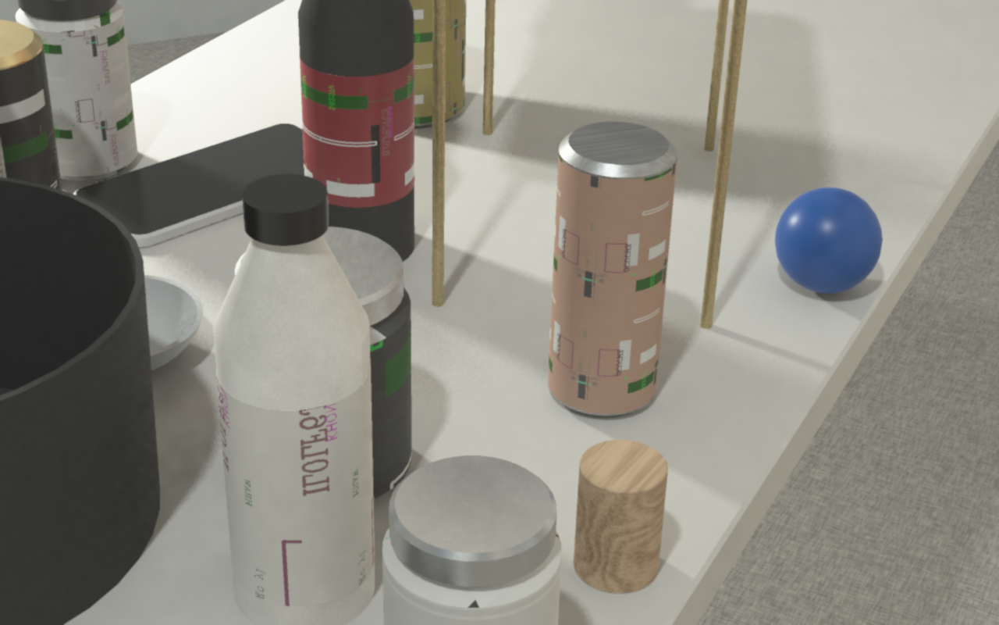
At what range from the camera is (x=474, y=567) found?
1.771 feet

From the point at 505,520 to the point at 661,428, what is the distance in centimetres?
22.9

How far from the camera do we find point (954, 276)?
98.24 inches

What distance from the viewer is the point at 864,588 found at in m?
1.873

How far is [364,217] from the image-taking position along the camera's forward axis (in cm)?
87.1

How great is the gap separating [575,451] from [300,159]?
0.321 metres

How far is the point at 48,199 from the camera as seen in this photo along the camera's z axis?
717 mm

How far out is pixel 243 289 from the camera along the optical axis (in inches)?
22.83

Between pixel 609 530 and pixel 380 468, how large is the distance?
0.363 ft

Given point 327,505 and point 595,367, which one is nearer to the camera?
point 327,505

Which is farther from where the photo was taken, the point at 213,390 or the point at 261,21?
the point at 261,21

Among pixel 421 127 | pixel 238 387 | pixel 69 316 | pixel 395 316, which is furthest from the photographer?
pixel 421 127

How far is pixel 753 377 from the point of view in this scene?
809mm

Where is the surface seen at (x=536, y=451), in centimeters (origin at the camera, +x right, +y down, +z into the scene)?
(1.7, 6.4, 75.1)

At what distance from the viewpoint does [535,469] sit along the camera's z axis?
740 mm

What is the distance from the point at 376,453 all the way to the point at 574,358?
4.50 inches

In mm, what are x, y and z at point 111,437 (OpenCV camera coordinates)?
(-151, 49, 633)
